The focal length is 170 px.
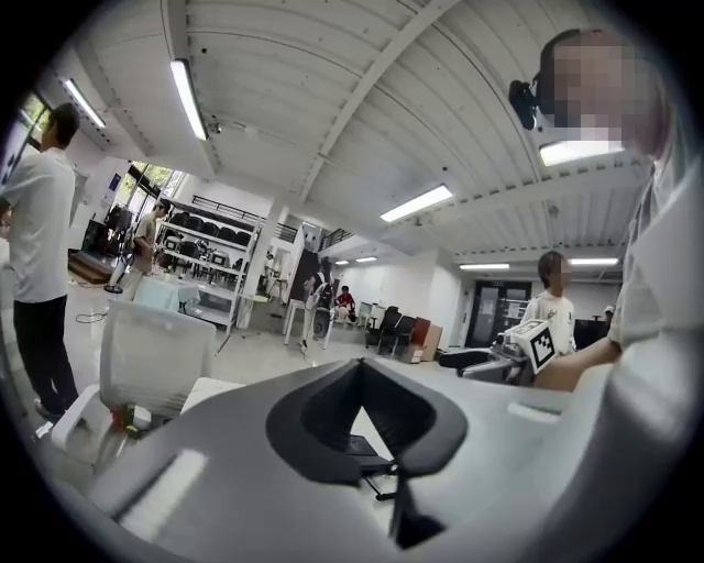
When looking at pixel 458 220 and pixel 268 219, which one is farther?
pixel 268 219

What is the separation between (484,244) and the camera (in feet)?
9.921

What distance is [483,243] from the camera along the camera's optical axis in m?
3.014

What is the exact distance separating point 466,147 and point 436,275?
3028 millimetres

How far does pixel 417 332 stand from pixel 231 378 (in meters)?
3.618

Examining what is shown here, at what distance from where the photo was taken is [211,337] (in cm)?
48.7

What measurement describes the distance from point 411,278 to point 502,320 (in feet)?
10.220

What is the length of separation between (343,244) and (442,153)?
418.6 cm

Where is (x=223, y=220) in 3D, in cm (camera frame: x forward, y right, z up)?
(238.2, -227.2, 104.8)

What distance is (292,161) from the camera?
7.145 ft

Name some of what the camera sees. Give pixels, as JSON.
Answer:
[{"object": "telephone", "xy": [358, 445]}]

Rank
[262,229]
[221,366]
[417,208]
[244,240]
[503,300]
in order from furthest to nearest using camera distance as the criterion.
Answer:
[503,300] → [262,229] → [244,240] → [417,208] → [221,366]

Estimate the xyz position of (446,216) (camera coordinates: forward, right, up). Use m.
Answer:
(2.409, 1.505, 1.048)

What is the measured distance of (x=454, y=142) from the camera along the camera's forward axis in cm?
126.8

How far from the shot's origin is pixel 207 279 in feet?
13.076

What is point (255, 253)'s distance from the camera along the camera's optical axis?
9.436ft

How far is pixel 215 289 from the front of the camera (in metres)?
2.302

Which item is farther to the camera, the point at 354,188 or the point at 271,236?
the point at 271,236
